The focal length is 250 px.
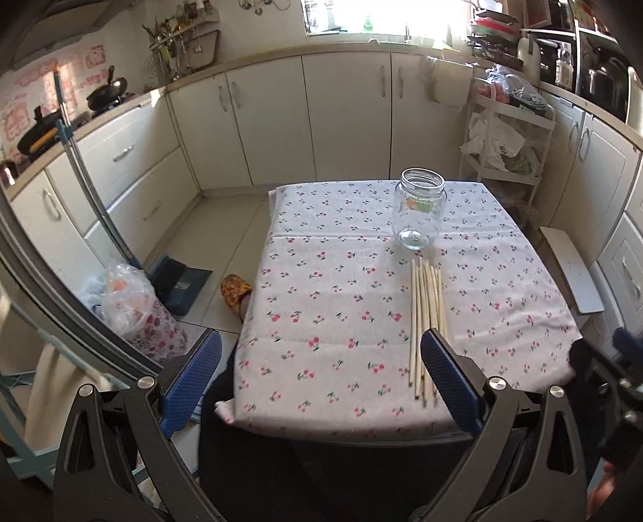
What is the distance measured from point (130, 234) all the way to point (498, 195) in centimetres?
166.8

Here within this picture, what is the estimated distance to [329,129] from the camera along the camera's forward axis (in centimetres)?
102.2

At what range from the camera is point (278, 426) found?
22.0 centimetres

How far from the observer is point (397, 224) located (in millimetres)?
377

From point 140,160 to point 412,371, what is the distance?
127.7 cm

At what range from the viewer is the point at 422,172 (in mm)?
343

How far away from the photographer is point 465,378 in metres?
0.07

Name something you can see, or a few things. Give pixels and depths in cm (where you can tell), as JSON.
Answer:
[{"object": "dustpan", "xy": [181, 281], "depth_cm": 88.9}, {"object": "plastic bag", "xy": [120, 297], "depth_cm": 51.9}, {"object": "empty upright glass jar", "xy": [420, 208]}, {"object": "cherry-print tablecloth", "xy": [342, 304], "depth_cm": 33.0}]

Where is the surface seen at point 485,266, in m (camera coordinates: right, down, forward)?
(0.277, 0.008, 0.348)

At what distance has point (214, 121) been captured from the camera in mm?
1035

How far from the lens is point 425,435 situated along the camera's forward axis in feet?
0.69

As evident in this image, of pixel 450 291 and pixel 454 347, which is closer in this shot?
pixel 454 347

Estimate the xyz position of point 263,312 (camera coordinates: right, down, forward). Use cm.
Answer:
(-7.6, 6.9, 32.8)

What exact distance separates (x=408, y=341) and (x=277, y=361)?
160 mm

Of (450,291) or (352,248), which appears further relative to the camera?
(352,248)

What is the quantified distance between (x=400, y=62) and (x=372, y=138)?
1.288ft

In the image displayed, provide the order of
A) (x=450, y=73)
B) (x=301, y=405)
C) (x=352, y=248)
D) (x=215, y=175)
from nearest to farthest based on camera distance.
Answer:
(x=301, y=405) < (x=352, y=248) < (x=450, y=73) < (x=215, y=175)

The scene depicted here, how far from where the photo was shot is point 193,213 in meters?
1.33
